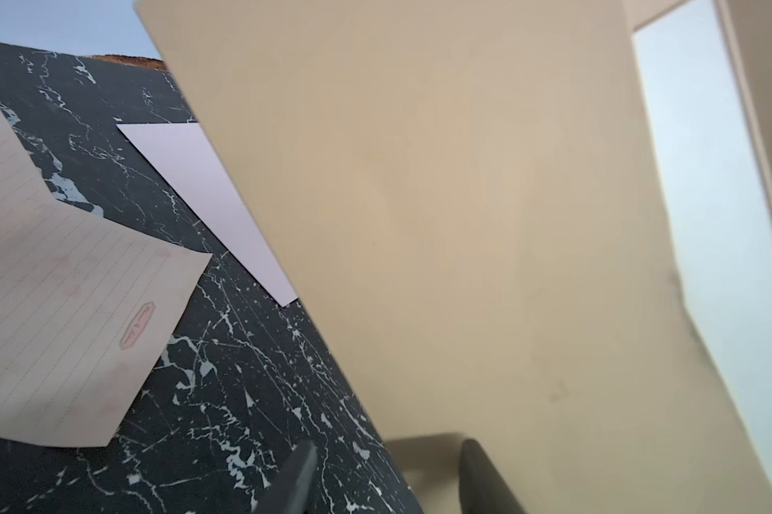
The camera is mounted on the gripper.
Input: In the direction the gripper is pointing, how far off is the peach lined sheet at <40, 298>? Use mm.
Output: Around 106 mm
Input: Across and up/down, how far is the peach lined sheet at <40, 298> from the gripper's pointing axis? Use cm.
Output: 19.7 cm to the left, then 2.1 cm down
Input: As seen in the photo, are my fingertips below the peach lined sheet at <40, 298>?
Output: Yes
